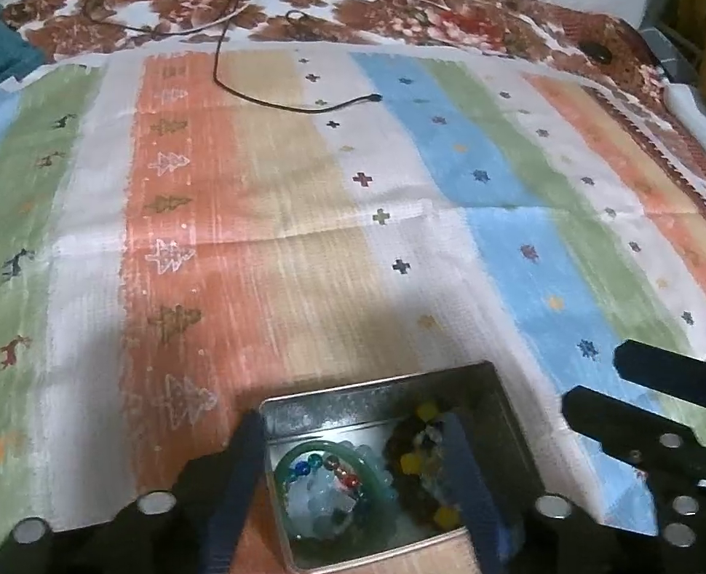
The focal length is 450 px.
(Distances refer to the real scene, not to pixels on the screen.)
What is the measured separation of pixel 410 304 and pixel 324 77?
1.268 ft

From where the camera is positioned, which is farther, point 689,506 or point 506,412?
point 506,412

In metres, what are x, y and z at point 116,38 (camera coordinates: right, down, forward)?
(-0.400, -0.428, 0.598)

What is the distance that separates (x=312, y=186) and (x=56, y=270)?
0.247 m

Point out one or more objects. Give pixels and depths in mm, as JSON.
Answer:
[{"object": "striped cloth", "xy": [274, 210], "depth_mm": 398}]

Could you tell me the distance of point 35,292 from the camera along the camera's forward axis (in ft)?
0.965

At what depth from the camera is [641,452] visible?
11.0 centimetres

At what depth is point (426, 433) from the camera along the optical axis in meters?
0.275

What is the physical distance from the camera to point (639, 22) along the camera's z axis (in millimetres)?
1030

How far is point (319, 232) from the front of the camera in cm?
38.9

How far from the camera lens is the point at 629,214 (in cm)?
51.9

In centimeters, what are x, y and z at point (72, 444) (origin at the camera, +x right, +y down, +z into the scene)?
(-17.8, 9.7, 23.0)

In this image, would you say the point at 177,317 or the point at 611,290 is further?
the point at 611,290

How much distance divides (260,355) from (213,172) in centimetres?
21.0

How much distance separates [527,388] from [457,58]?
2.118ft

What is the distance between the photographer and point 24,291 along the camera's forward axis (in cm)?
29.2

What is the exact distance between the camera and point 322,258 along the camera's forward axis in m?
0.372

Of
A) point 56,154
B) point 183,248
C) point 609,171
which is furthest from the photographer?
point 609,171
